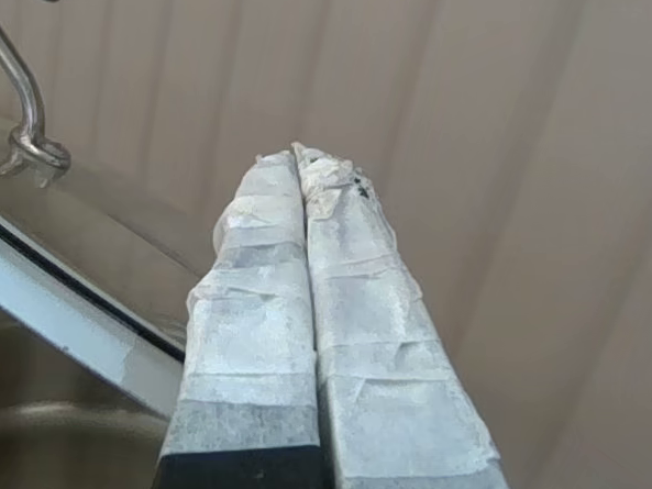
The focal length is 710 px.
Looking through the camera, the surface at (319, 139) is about 19 in away.
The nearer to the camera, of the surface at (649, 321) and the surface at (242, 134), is the surface at (649, 321).
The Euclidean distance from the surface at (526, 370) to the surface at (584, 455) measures 2 in.
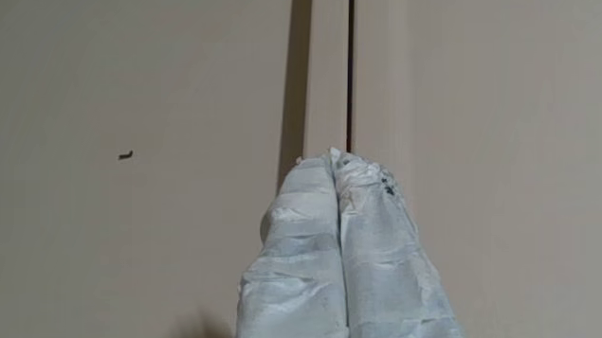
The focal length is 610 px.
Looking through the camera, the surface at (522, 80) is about 11 in away.
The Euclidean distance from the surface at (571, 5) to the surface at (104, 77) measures 9 in.
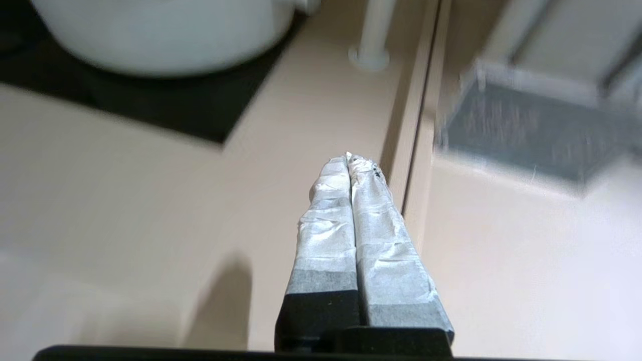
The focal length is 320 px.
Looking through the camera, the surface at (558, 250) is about 12 in away.
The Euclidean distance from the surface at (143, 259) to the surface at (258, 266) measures 4 in.
